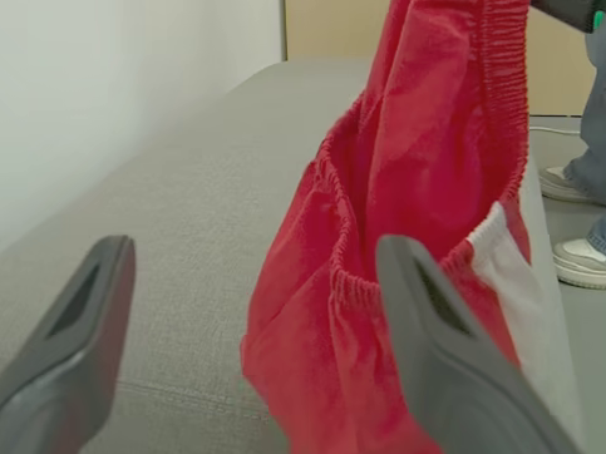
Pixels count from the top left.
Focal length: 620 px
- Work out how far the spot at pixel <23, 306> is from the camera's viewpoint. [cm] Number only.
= 52
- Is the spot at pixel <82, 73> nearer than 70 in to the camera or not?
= Yep.
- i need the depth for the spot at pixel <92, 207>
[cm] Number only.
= 68
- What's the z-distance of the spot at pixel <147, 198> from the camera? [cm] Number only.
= 68
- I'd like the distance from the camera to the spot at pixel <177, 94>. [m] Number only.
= 1.42
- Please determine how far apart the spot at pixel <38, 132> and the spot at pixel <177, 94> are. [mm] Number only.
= 474
